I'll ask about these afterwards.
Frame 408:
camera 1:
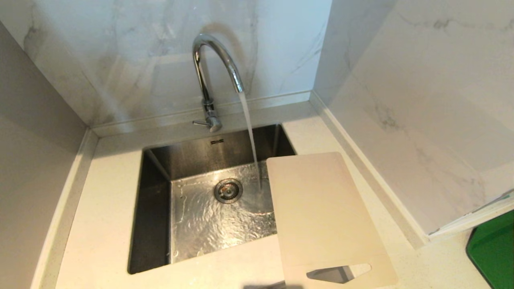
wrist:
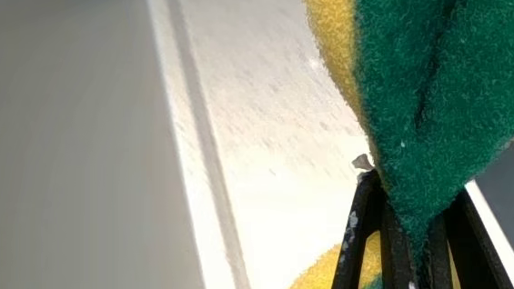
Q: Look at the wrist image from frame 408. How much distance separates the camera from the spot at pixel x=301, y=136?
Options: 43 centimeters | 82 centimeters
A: 43 centimeters
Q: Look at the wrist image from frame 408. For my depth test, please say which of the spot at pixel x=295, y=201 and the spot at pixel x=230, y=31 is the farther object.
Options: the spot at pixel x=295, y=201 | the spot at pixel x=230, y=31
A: the spot at pixel x=230, y=31
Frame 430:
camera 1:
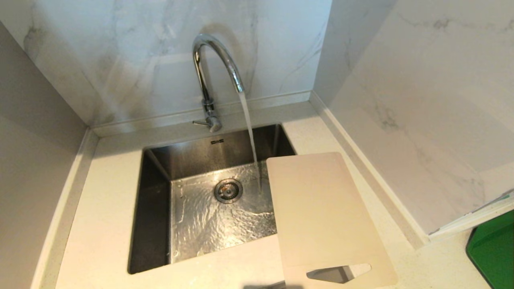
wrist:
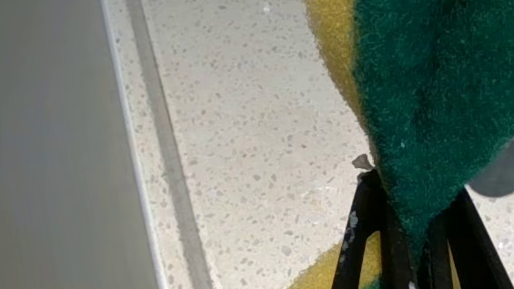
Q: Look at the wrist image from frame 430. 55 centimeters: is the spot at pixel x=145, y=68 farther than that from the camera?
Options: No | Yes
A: No
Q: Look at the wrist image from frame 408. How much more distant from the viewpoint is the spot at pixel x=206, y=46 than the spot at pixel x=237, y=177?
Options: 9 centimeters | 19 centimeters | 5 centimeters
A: 9 centimeters
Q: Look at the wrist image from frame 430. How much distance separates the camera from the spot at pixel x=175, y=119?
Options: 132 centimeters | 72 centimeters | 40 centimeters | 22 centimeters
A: 40 centimeters
